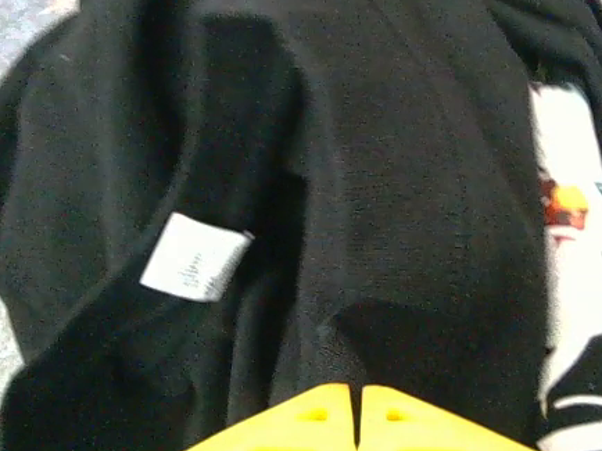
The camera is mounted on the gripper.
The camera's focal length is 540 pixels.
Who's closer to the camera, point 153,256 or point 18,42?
point 153,256

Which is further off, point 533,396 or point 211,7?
point 211,7

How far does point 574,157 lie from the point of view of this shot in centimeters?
~12.2 centimeters

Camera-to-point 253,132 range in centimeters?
~15.1 centimeters

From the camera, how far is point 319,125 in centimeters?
~11.2 centimeters

